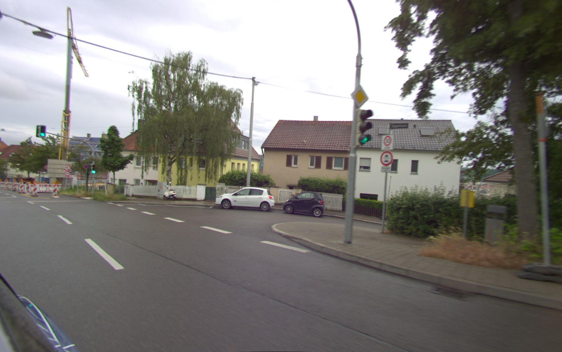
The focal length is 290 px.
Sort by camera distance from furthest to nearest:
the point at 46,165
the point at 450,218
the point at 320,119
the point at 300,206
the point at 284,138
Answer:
the point at 46,165 → the point at 320,119 → the point at 284,138 → the point at 300,206 → the point at 450,218

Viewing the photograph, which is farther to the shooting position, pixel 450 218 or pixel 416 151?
pixel 416 151

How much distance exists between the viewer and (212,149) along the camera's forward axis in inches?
1005

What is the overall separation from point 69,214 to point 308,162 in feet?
59.8

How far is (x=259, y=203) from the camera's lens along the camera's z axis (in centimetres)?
1919

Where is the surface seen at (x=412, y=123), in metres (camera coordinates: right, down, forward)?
(5.05, -1.86, 10.81)

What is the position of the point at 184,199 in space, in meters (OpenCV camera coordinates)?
(-7.12, 1.88, 22.56)

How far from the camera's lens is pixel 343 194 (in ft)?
71.6

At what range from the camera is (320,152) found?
2547 cm

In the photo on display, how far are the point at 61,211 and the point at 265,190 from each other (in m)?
10.9

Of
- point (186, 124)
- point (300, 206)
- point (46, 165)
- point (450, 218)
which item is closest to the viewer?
point (450, 218)

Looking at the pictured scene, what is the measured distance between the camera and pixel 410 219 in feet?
35.1

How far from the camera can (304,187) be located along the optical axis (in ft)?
76.3

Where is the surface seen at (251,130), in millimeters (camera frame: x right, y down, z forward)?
(-1908, -3247, 22190)

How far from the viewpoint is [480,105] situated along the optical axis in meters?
11.4

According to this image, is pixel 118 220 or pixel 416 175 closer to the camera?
pixel 118 220

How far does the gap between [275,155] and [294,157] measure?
1.76 meters

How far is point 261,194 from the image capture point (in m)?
19.3

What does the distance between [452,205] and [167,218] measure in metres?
10.1

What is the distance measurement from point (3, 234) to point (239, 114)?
67.4 feet

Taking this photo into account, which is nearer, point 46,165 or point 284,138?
point 284,138

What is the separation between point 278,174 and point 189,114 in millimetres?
9130

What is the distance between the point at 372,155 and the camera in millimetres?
24099
